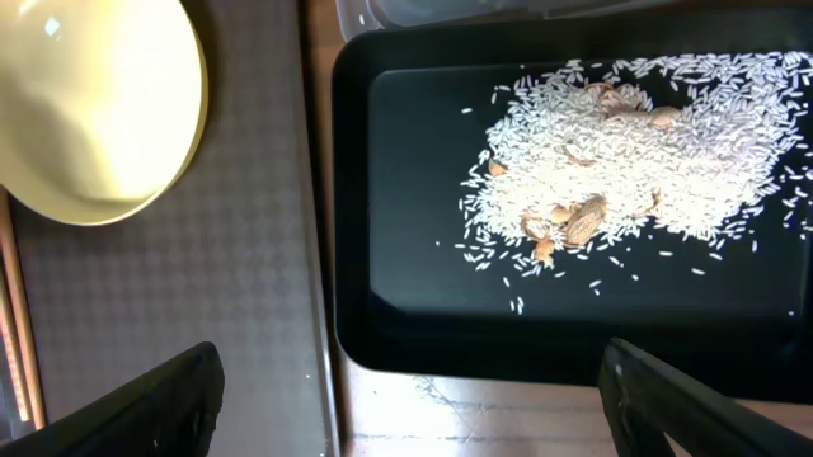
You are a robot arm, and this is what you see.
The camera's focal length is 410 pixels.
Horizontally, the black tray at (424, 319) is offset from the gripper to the right.
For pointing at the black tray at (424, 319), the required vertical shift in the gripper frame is down.
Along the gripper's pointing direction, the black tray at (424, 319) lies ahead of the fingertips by 145 millimeters.
